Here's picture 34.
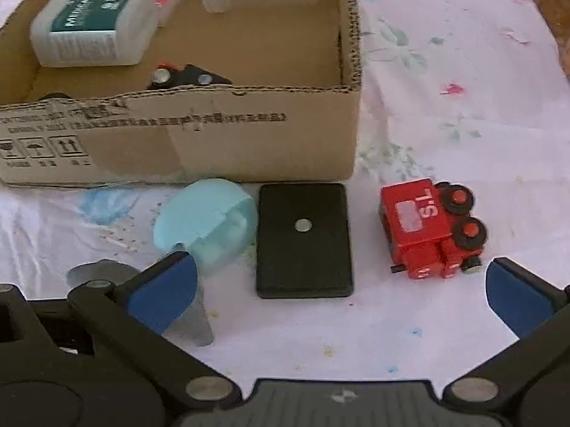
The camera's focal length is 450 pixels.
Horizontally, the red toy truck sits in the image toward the right.
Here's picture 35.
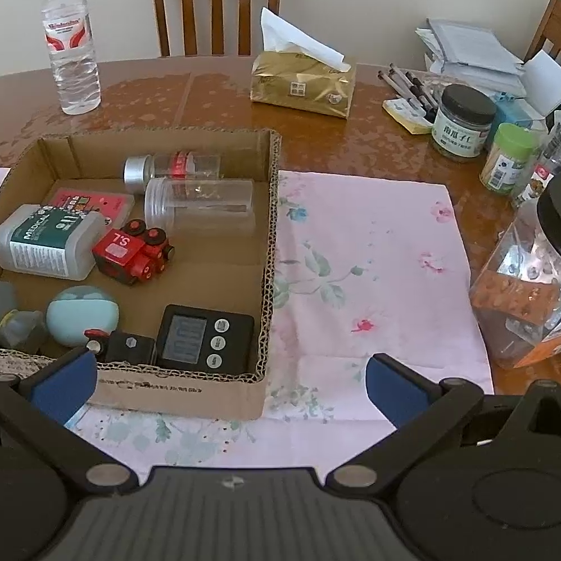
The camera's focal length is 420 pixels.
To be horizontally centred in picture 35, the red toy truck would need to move right.
